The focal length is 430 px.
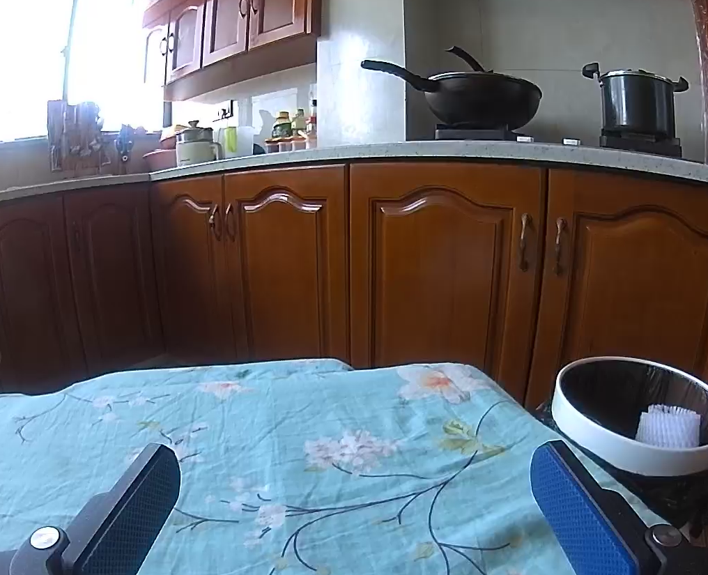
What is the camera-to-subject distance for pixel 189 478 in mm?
302

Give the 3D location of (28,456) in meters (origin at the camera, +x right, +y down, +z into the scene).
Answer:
(-0.312, 0.153, 0.304)

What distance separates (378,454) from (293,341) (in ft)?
3.061

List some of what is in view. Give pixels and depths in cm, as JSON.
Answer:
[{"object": "dark steel stockpot", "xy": [637, 102], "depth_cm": 80.7}, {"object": "black wok", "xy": [481, 97], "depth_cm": 98.7}, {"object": "bench", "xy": [279, 472], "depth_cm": 31.3}]

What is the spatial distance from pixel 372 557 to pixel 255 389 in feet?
0.866

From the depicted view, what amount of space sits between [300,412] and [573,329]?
25.56 inches

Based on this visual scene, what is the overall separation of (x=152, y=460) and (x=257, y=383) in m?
0.387

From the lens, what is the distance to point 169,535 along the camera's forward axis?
238mm

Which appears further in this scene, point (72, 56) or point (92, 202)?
point (72, 56)

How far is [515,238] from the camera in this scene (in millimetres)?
841

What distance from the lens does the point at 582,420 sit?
0.331 m

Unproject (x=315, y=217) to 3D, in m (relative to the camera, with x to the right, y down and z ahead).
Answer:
(-0.100, -0.183, 1.115)

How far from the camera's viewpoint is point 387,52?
1227 millimetres

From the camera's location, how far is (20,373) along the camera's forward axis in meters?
1.175

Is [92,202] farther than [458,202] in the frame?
Yes

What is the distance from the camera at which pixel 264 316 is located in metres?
1.296

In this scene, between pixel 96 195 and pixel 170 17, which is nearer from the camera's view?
pixel 96 195

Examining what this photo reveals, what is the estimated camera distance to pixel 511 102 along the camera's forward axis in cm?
98.8
